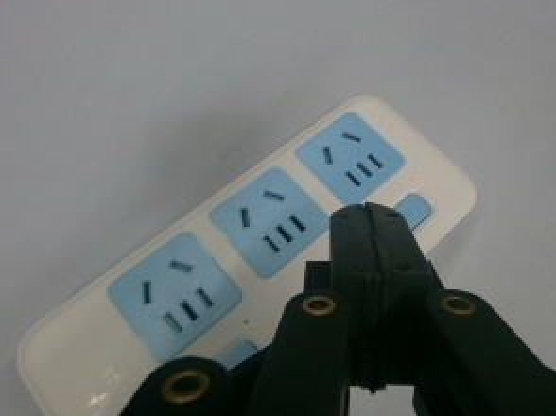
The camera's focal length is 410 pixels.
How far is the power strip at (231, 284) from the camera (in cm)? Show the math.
Actual span ≈ 16.5 cm
Opposite edges: (46, 413), (431, 146)
Apparent span = √((431 − 46)² + (413 − 146)²) = 469 px
Distance = focal length × actual span / apparent span = 410 × 16.5 / 469 = 14.4 cm
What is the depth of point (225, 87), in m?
0.214
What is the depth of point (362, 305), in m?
0.079
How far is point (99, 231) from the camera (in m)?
0.177
